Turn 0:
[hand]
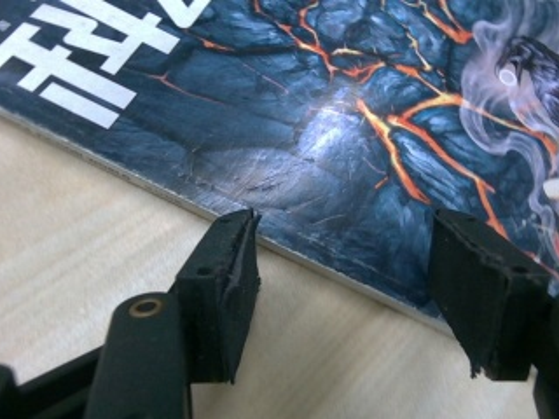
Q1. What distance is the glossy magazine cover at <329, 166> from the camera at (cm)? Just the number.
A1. 10.3

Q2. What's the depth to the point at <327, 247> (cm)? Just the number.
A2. 11.2

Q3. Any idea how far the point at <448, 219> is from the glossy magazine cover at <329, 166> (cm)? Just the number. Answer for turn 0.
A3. 3.4

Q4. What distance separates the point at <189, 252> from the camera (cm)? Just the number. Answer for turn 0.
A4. 11.2

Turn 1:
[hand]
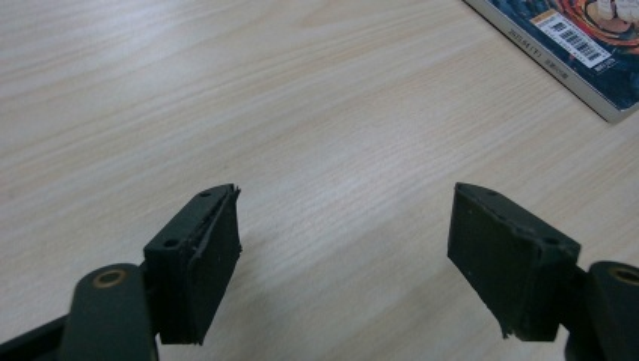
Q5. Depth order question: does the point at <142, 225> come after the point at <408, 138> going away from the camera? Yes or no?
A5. no

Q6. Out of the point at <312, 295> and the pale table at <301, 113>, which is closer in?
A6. point at <312, 295>

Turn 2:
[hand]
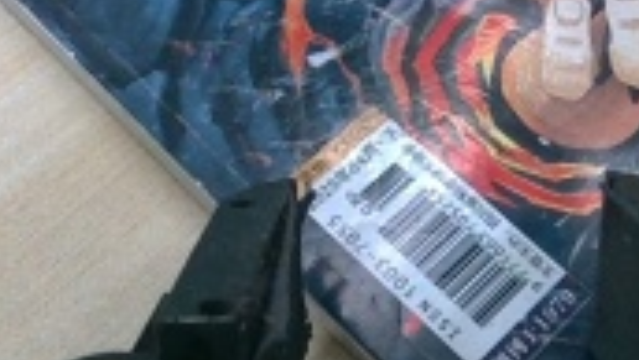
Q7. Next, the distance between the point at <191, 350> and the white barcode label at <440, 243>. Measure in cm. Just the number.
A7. 4.6

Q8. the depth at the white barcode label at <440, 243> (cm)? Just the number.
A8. 10.8

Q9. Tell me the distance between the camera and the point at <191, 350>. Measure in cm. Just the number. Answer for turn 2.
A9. 7.1

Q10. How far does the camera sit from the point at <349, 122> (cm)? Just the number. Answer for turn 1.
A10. 14.5

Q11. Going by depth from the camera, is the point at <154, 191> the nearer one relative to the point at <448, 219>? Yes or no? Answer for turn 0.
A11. no

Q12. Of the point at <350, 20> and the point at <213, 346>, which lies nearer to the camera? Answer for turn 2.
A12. point at <213, 346>

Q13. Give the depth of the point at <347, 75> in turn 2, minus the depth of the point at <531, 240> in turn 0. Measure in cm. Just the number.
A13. 3.1

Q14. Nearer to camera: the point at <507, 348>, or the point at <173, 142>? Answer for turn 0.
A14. point at <507, 348>

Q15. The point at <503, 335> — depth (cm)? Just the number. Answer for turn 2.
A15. 9.9

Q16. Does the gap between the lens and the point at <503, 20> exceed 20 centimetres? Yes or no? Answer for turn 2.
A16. no

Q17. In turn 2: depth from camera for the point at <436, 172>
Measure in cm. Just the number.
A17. 11.7

